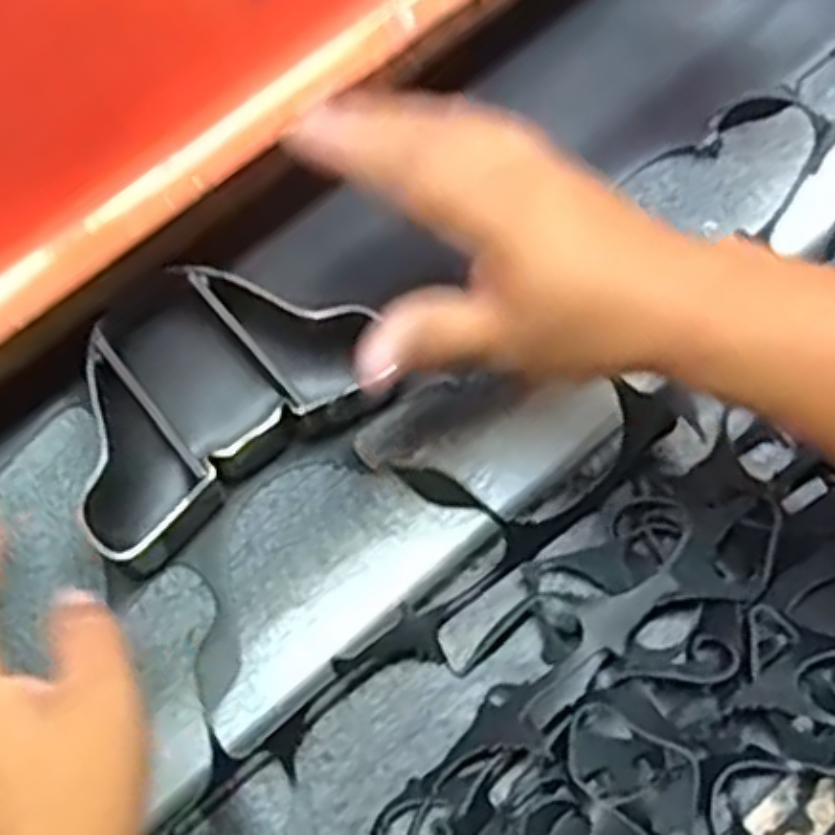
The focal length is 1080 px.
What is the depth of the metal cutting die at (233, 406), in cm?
44.2
